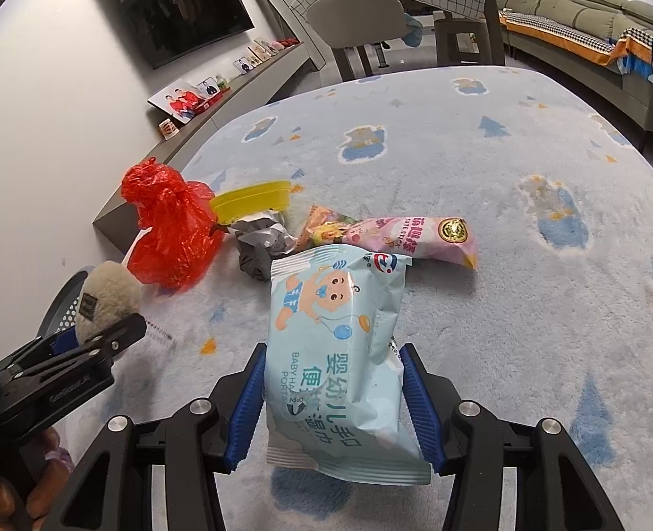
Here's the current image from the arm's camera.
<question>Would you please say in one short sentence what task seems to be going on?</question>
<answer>A gripper seems to be picking up a pale blue packet of baby wipes from the table.</answer>
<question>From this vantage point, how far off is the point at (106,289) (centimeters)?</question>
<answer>Approximately 15.9 cm.</answer>
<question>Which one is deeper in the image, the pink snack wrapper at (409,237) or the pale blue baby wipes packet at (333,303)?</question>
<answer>The pink snack wrapper.</answer>
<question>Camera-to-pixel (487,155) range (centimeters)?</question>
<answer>Approximately 23.2 cm.</answer>
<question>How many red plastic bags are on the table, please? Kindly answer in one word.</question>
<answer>One</answer>
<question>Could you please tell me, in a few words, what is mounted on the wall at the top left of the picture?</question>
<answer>A black flat-screen television</answer>
